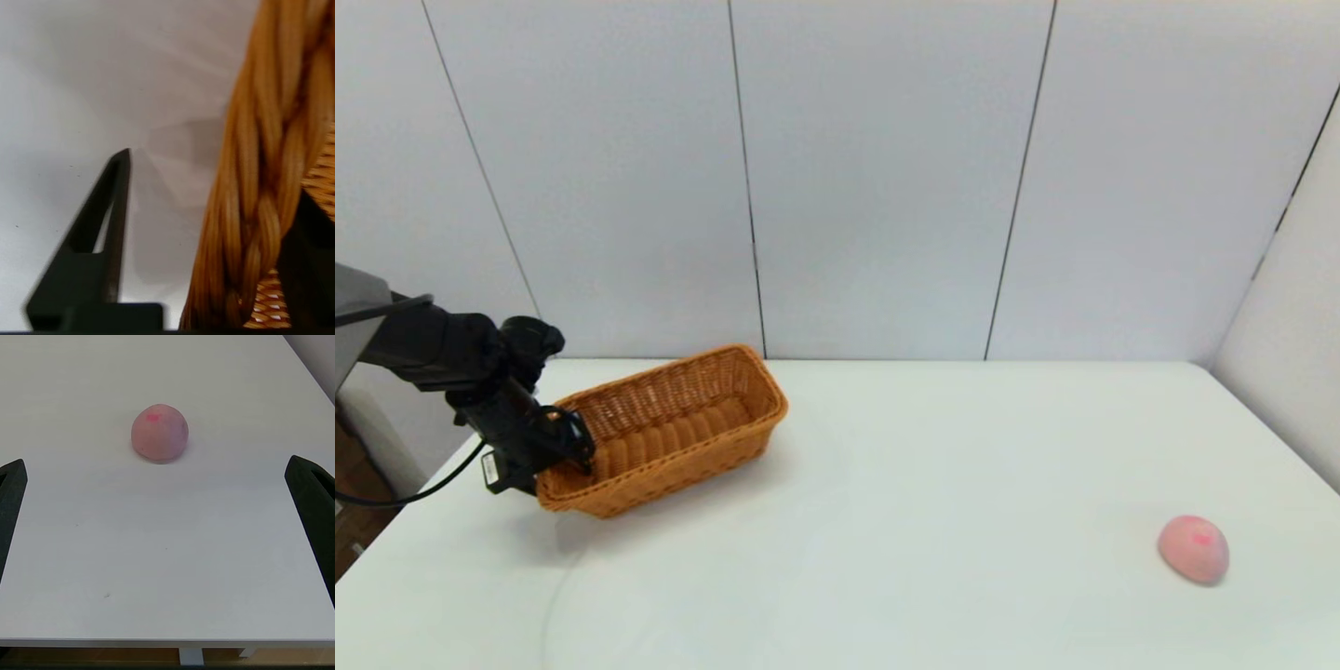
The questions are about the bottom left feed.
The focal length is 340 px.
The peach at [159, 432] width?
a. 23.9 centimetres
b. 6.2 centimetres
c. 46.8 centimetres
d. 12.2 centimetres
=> b
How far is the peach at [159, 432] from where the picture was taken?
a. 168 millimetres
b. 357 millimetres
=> b
